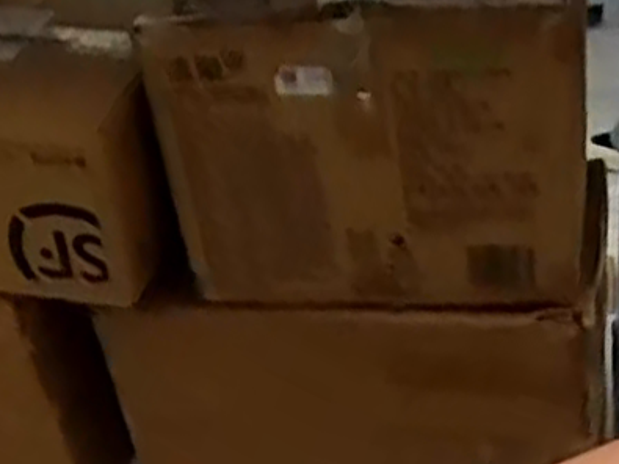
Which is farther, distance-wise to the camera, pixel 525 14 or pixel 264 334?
pixel 264 334

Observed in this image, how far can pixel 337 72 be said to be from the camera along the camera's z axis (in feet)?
2.931

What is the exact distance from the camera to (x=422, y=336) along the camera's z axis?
103.0 centimetres

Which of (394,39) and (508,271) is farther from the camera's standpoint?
(508,271)

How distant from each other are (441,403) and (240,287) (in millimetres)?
230

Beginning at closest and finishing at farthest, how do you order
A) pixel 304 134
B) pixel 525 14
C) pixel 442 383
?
pixel 525 14, pixel 304 134, pixel 442 383

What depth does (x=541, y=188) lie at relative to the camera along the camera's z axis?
904 millimetres

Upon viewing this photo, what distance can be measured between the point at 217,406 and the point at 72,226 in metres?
0.242

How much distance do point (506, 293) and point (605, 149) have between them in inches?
40.92

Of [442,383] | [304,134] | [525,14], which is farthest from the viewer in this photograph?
[442,383]

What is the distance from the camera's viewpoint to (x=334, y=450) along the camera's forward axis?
1.090m

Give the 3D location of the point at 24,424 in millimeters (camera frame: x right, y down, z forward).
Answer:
(-316, 213, 1195)

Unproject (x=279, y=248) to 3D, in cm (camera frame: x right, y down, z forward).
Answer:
(-2.8, 1.6, 102.3)

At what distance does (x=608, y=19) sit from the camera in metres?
2.367

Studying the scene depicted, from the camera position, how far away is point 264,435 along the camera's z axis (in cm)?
110.2

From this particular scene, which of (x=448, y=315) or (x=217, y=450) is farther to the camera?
(x=217, y=450)

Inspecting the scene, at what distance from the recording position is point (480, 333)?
3.323 feet

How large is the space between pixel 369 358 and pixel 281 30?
0.339 meters

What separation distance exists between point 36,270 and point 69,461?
0.279 metres

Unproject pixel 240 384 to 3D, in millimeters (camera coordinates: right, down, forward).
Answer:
(-69, 154, 1078)

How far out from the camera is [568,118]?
2.917ft

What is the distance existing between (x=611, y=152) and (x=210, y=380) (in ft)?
3.641

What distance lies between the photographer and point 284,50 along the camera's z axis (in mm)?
899
